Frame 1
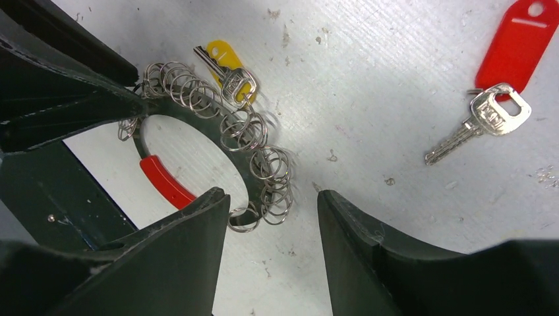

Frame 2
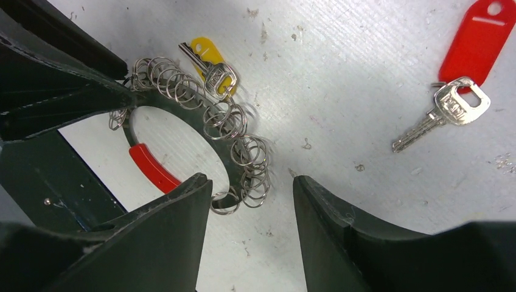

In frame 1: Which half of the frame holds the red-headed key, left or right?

right

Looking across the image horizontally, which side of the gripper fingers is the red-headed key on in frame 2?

right

